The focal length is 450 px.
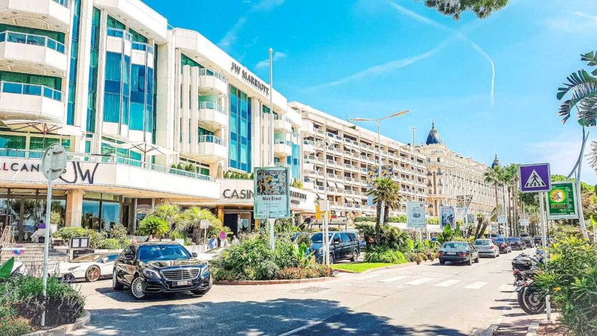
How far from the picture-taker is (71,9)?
30297mm

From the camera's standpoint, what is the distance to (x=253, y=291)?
13852 millimetres

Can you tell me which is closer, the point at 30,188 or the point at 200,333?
the point at 200,333

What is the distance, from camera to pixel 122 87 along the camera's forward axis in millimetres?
33812

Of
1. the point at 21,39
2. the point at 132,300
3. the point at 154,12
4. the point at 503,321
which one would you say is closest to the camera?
the point at 503,321

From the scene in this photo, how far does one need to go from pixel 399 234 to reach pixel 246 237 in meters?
12.1

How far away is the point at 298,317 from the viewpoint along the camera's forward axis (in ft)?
31.1

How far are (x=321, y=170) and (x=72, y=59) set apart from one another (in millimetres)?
46505

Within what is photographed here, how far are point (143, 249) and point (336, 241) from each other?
13.1 metres

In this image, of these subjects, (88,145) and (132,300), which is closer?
(132,300)

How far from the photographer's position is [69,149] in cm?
3031

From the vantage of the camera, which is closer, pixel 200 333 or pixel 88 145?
pixel 200 333

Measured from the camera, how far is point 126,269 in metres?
13.2

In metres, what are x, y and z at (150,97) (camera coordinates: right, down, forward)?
(-12.27, -5.83, 37.03)

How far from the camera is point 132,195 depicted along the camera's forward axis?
34.4 metres

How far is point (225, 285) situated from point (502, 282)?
11.0 m

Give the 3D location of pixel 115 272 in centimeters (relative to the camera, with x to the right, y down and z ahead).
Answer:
(-585, 332, 1423)

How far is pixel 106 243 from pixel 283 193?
12.7 meters

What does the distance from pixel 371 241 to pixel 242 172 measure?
75.1 ft

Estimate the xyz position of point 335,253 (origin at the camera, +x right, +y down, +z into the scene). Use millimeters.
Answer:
(2008, 4634, 24203)

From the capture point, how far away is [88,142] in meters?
31.8

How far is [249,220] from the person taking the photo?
4609cm

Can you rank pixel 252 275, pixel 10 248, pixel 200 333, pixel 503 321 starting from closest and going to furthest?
pixel 200 333 → pixel 503 321 → pixel 252 275 → pixel 10 248
